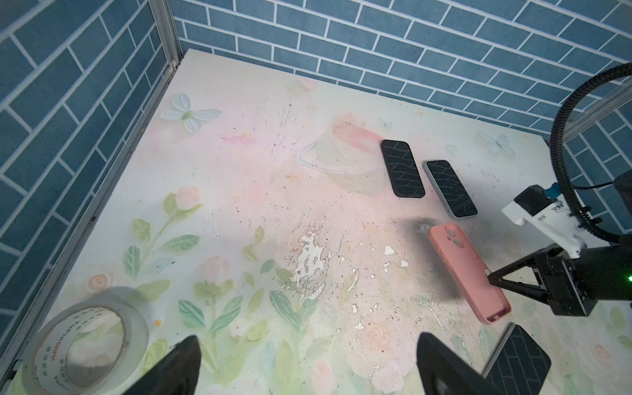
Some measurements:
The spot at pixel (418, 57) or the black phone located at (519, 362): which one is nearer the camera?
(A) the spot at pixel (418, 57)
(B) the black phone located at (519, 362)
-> B
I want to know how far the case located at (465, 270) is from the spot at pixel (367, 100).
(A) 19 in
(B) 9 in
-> A
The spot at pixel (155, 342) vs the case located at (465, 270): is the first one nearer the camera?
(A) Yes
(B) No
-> A
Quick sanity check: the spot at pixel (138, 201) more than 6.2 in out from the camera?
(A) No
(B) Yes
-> B
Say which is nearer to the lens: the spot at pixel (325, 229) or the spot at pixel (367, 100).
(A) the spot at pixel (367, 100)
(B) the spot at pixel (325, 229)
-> B
